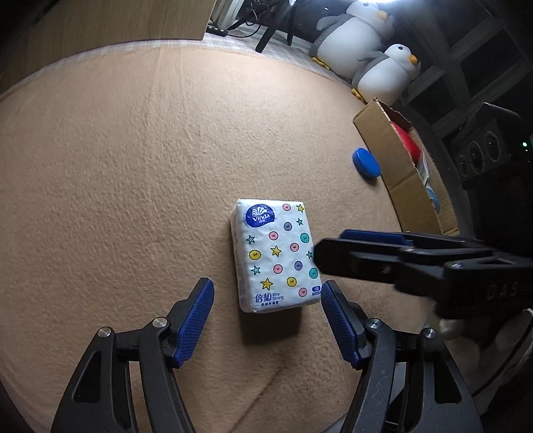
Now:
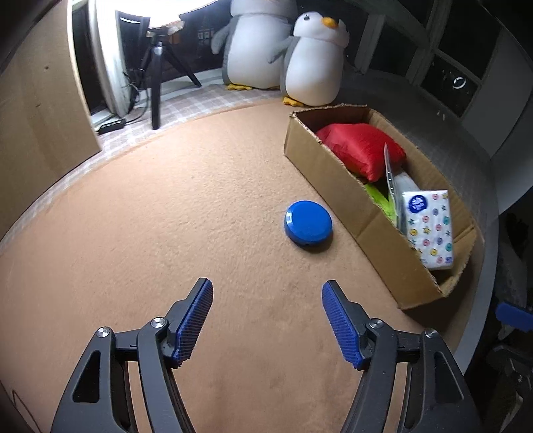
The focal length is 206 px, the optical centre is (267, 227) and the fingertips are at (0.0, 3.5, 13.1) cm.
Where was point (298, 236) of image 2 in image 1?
[364, 167]
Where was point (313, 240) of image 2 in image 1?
[372, 173]
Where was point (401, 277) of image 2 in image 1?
[416, 221]
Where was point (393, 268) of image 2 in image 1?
[412, 213]
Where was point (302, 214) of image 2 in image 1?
[365, 156]
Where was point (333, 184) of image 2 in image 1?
[387, 149]
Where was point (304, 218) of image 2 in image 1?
[366, 159]
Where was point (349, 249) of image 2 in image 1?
[385, 193]
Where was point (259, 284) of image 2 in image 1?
[337, 180]
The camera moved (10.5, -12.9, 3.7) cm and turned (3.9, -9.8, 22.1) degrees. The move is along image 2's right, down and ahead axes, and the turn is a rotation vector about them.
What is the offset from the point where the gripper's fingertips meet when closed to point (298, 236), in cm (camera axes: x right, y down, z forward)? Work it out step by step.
Same point in image 1: (364, 167)
Lens distortion: too large to triangulate
Depth ≈ 19.8 cm
Right of the camera = (x − centre x) × depth ÷ focal length = (298 − 267) × 19.8 ÷ 206 = 3.0 cm
Down from the camera = (y − centre y) × depth ÷ focal length = (236 − 227) × 19.8 ÷ 206 = 0.9 cm
From the fingertips = (right, down, depth) − fingertips = (3.0, 0.9, 19.8) − (0.0, 3.5, 13.1) = (3.0, -2.6, 6.7) cm
Would closing now pinch that exact spot? no
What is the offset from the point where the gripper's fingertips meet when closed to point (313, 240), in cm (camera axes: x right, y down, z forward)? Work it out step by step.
Same point in image 1: (372, 173)
Lens distortion: too large to triangulate
Depth ≈ 19.7 cm
Right of the camera = (x − centre x) × depth ÷ focal length = (313 − 267) × 19.7 ÷ 206 = 4.4 cm
Down from the camera = (y − centre y) × depth ÷ focal length = (240 − 227) × 19.7 ÷ 206 = 1.2 cm
From the fingertips = (right, down, depth) − fingertips = (4.4, 1.2, 19.7) − (0.0, 3.5, 13.1) = (4.4, -2.3, 6.6) cm
Would closing now pinch that exact spot? no
